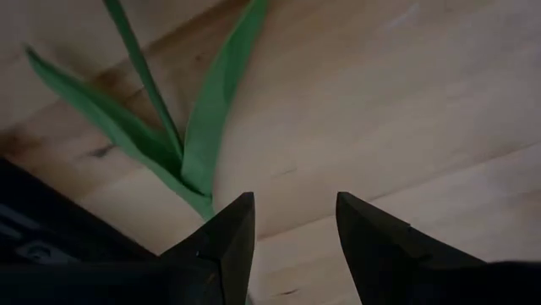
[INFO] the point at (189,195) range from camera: 16.5 cm
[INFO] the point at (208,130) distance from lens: 13.8 cm
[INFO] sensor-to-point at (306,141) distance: 15.0 cm
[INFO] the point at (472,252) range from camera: 25.9 cm
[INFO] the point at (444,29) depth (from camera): 11.5 cm
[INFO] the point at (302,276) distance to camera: 26.1 cm
